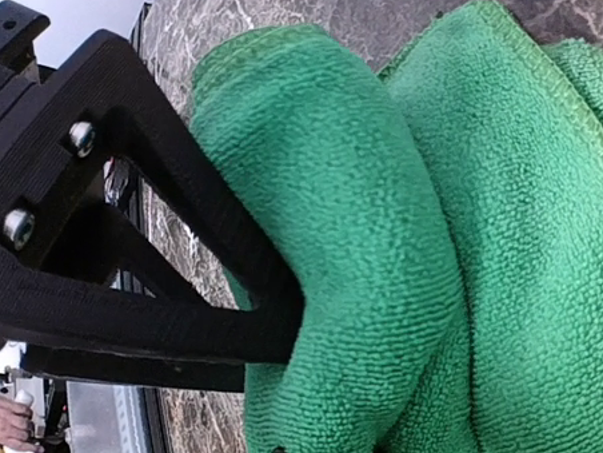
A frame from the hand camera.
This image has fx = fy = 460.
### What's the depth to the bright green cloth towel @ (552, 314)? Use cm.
About 8 centimeters

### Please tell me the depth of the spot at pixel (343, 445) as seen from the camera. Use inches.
About 3 inches

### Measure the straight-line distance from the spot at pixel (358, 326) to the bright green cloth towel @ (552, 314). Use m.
About 0.04 meters

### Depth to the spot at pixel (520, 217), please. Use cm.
About 9 centimeters

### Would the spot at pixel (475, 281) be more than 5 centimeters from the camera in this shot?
Yes

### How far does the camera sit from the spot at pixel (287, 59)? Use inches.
About 4 inches

